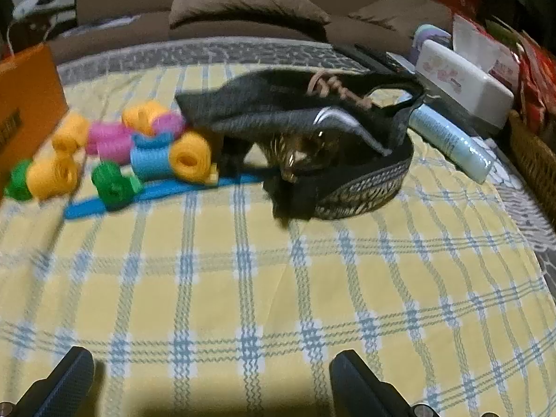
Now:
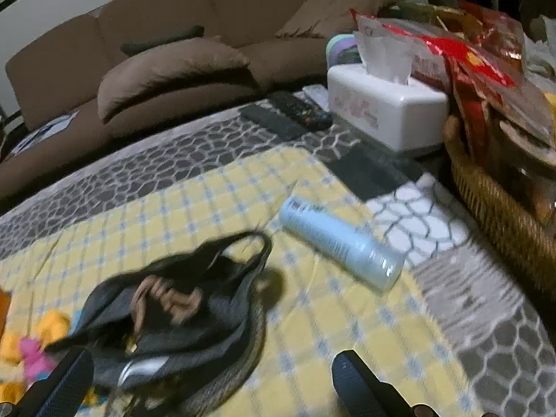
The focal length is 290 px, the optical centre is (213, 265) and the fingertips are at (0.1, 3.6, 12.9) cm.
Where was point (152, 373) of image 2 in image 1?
[351, 125]
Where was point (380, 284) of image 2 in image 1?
[477, 174]
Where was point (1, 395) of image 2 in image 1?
[45, 174]
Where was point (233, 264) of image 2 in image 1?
[377, 107]
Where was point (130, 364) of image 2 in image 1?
[327, 109]
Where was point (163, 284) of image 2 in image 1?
[338, 81]
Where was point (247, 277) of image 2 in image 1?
[403, 109]
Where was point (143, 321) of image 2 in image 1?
[326, 94]
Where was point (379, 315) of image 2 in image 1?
[479, 194]
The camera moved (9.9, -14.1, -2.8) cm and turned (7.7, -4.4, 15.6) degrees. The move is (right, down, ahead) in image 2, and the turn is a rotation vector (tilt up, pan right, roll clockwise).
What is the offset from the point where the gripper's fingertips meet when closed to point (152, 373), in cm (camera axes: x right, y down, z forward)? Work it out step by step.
Match in image 1: (351, 125)
Lens distortion: too large to triangulate
Depth ≈ 16.2 cm
Right of the camera ≈ -3.6 cm
Down from the camera ≈ 6.4 cm
From the fingertips = (right, down, depth) - fingertips = (-3.6, 6.4, 16.2) - (0.1, 3.6, 12.9) = (-3.7, 2.8, 3.3) cm
Between the fingers? no
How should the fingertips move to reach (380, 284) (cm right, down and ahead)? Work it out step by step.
Match in image 1: (477, 174)
Lens distortion: too large to triangulate
Depth ≈ 19.3 cm
Right of the camera ≈ 12.6 cm
Down from the camera ≈ 1.4 cm
From the fingertips = (right, down, depth) - fingertips = (12.6, 1.4, 19.3) - (0.1, 3.6, 12.9) = (12.5, -2.2, 6.4) cm
Between the fingers? no
